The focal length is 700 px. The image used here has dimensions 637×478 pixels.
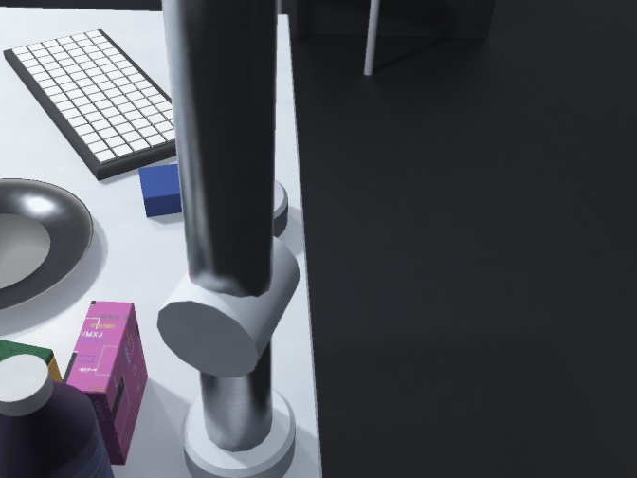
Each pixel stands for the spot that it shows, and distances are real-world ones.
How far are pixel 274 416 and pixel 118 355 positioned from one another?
114 millimetres

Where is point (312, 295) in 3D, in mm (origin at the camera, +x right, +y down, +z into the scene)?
(-14, 133, 1656)

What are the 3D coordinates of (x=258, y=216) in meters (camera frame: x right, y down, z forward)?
(-0.029, -0.011, 0.342)

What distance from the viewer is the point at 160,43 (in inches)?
38.16

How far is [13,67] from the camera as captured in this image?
2.908 ft

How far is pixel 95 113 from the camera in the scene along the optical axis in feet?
2.629

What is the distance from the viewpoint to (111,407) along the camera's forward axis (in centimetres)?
45.6

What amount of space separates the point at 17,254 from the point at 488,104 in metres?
1.954

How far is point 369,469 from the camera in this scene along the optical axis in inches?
52.20

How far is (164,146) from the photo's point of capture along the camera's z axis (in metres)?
0.765

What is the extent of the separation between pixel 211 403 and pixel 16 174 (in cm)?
42.1

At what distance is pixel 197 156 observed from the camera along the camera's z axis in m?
0.313

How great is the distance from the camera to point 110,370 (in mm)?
455

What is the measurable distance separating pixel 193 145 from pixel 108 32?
0.755 meters

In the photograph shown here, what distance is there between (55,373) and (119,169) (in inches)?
10.70

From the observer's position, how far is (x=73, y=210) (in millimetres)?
680

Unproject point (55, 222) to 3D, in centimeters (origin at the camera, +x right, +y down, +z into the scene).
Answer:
(-24.9, -1.6, 67.5)

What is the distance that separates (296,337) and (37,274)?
235 millimetres
